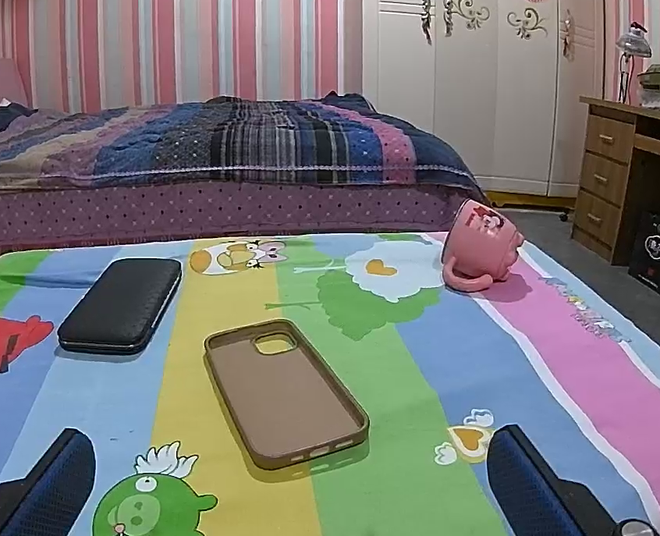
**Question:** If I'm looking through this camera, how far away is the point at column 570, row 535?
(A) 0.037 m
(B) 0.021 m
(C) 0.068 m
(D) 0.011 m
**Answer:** C

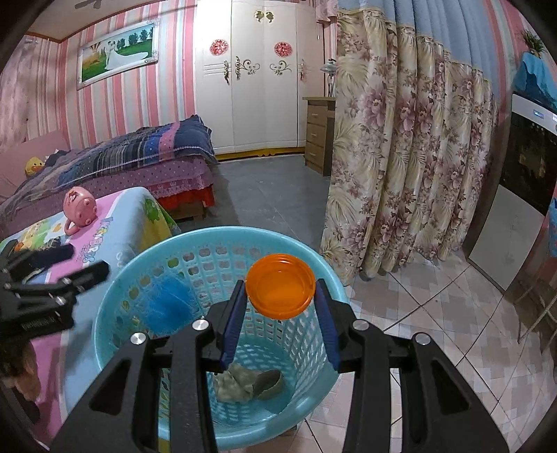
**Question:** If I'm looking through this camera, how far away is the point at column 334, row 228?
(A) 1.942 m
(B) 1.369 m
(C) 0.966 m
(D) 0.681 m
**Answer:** D

